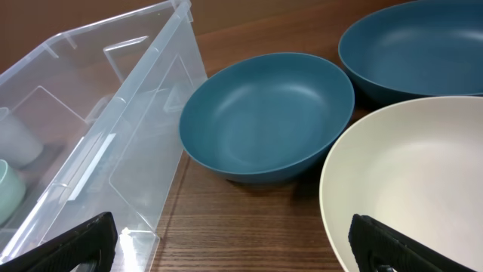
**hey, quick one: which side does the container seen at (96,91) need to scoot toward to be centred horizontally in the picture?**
Right

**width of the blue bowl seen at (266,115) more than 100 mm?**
Yes

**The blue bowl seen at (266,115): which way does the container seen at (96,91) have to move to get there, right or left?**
Right

